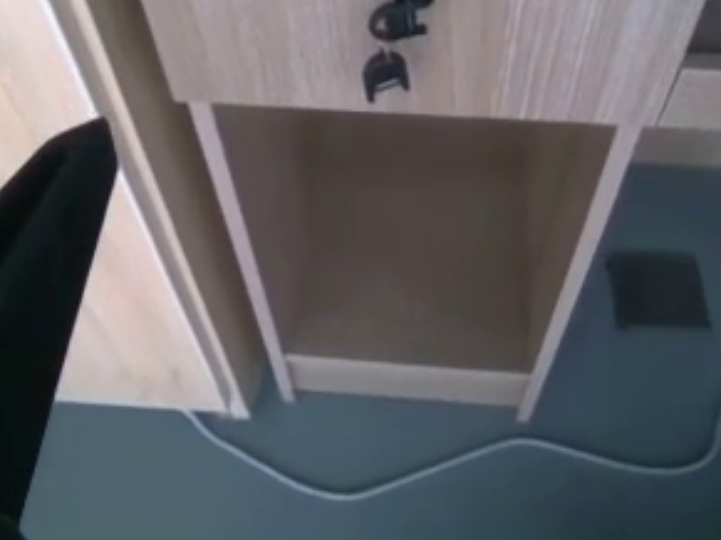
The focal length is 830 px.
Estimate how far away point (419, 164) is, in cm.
105.5
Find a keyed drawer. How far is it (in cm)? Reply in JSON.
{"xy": [531, 50], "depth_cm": 47.0}
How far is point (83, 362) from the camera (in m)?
0.819
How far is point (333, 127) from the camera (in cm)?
108.3
